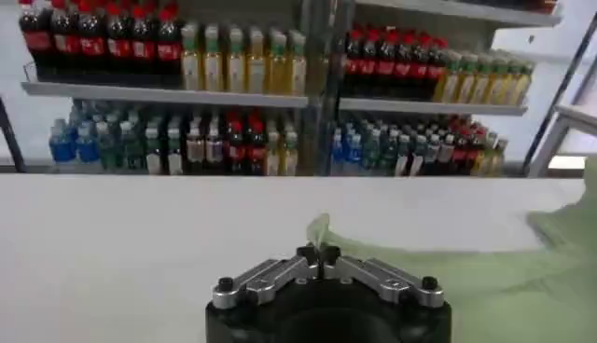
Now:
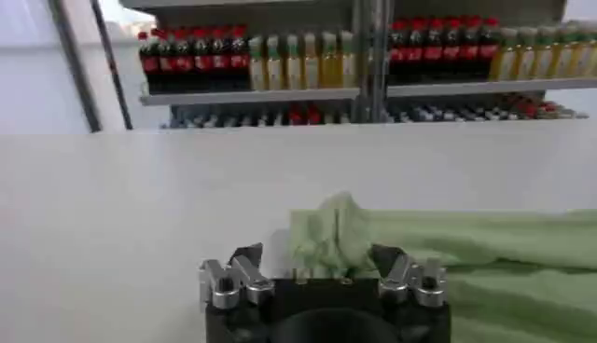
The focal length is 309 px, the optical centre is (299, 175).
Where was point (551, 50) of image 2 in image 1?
[487, 78]
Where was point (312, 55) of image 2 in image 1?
[259, 55]
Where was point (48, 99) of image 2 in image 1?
out of view
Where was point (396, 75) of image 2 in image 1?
[348, 87]
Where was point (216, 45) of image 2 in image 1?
[138, 27]
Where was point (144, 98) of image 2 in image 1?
[30, 85]
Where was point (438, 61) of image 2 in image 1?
[390, 76]
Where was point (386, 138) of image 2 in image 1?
[374, 207]
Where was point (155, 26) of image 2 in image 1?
out of view
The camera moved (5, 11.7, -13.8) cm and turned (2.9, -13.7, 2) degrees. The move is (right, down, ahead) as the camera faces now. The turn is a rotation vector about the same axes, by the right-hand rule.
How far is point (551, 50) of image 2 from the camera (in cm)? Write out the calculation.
In image 1: (487, 78)
Lens distortion: small
Corrected for the turn = (487, 78) rotated by (-2.9, 13.7, -2) degrees = (599, 68)
Shift in x = 599 - 551 = 48 px
Pixels from centre = 599 - 299 = 300 px
Depth = (focal length * move right - pixels from centre * move ahead) / shift = (309 * 5 - 300 * (-13.8)) / 48 = (1545 - (-4140)) / 48 = 5685 / 48 = 118.4 cm
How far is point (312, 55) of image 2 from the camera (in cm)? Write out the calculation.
In image 1: (259, 55)
Lens distortion: small
Corrected for the turn = (259, 55) rotated by (-2.9, 13.7, -2) degrees = (329, 73)
Shift in y = 73 - 55 = 18 px
Pixels from centre = 73 - 175 = -102 px
Depth = (focal length * move down - pixels from centre * move ahead) / shift = (309 * 11.7 - (-102) * (-13.8)) / 18 = (3615.3 - 1407.6) / 18 = 2207.7 / 18 = 122.6 cm
